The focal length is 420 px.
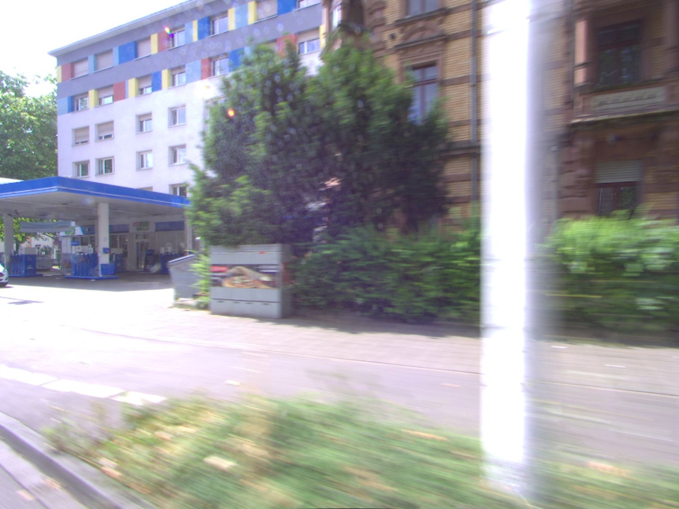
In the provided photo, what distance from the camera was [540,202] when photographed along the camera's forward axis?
201cm

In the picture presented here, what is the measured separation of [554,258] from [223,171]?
925cm

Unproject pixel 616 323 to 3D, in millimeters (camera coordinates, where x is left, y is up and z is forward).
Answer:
(-4400, -1049, 6536)

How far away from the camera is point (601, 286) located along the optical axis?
265 inches

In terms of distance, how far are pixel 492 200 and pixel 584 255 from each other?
6.56 meters

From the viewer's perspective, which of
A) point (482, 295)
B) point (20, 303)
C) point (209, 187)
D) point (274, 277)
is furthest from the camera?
point (20, 303)

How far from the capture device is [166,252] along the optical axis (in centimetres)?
3117

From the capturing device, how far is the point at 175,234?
105 ft

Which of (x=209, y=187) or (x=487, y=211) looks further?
(x=487, y=211)

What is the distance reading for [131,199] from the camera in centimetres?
2309

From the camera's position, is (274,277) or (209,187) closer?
(274,277)

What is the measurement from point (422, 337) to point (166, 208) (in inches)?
990

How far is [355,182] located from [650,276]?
212 inches

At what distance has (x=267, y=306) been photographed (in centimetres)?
912

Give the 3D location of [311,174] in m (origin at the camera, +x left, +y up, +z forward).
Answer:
(0.60, 1.65, 8.99)

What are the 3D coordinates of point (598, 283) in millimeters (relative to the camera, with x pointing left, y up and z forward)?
(-4147, -456, 6608)

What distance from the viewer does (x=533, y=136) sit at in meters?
2.03

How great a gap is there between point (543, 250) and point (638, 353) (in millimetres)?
5187

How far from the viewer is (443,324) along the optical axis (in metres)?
7.92

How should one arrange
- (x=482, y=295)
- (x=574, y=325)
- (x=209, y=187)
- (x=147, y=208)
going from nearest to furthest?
(x=574, y=325), (x=482, y=295), (x=209, y=187), (x=147, y=208)

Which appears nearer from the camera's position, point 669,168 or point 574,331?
point 574,331

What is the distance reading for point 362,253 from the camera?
27.5 ft

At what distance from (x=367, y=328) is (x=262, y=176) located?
3.99 meters
